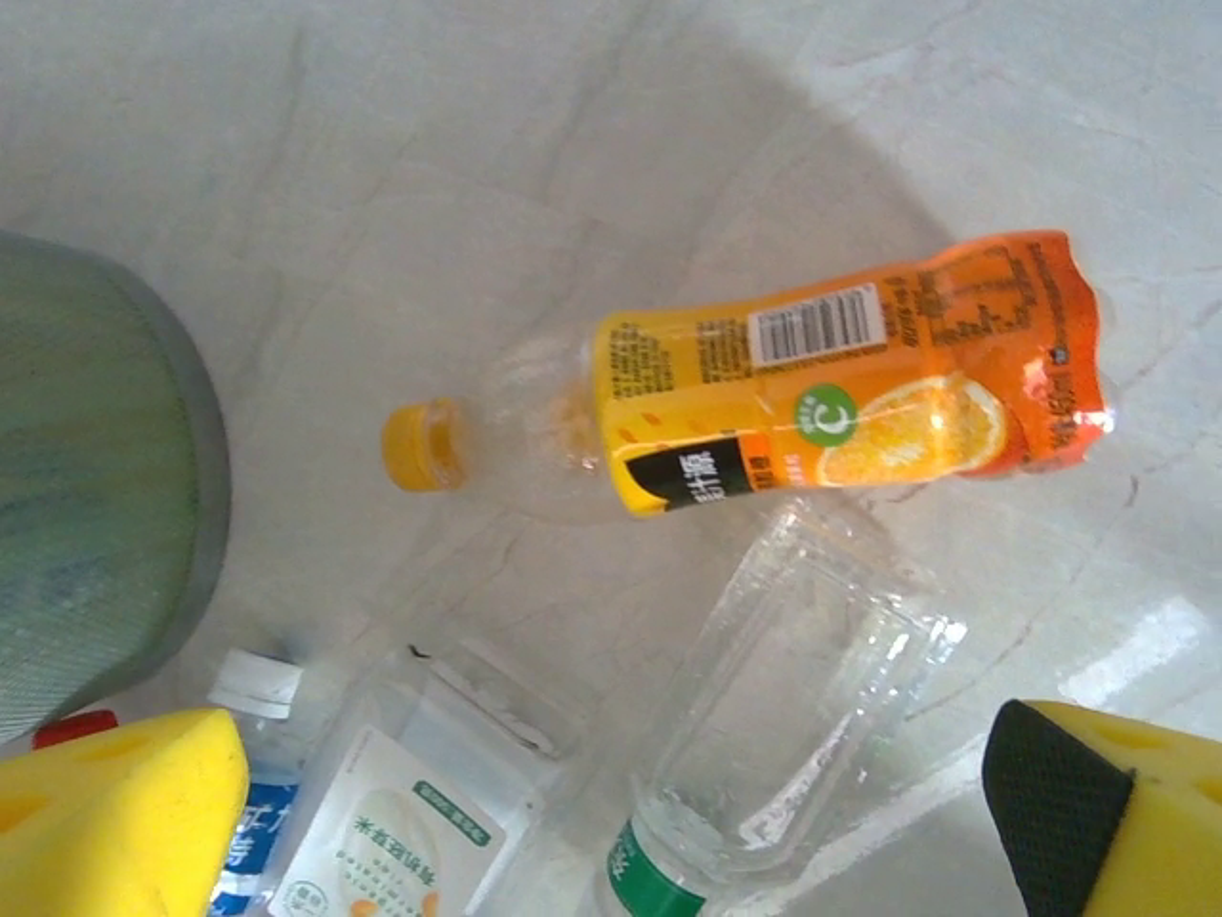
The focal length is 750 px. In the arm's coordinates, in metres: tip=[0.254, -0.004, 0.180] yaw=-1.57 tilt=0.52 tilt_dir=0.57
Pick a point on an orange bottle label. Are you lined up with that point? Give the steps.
Orange bottle label: at (948, 363)
Spot straight below the gripper: (759, 550)
Error right in the picture ≈ 0.052 m
Error up in the picture ≈ 0.055 m
Picture right, in the arm's axes = (cos(yaw), sin(yaw)) = (cos(-1.57), sin(-1.57)) = (0.001, -1.000)
Picture up, in the arm's axes = (-sin(yaw), cos(yaw)) = (1.000, 0.001)
Move = error right · picture right + error up · picture up = 0.052 · (0.001, -1.000) + 0.055 · (1.000, 0.001) = (0.055, -0.052) m
Target = tip + move = (0.254, -0.004) + (0.055, -0.052) = (0.309, -0.056) m
Length of the move = √(0.055² + (-0.052)²) = 0.076 m
Lined up (within 0.02 m)? 0.076 ≥ 0.02, so no
